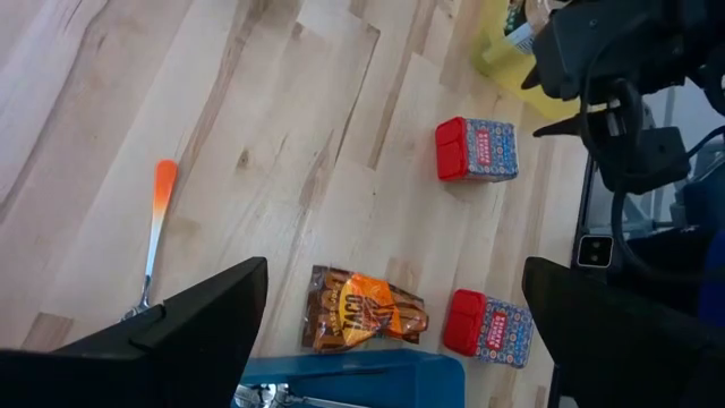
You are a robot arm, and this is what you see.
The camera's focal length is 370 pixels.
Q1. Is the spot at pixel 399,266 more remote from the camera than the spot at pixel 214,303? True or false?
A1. True.

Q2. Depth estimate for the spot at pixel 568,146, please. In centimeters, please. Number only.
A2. 52.7

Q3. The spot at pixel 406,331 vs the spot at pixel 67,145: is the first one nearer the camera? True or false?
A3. False.

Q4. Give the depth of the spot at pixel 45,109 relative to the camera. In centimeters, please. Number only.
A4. 27.7

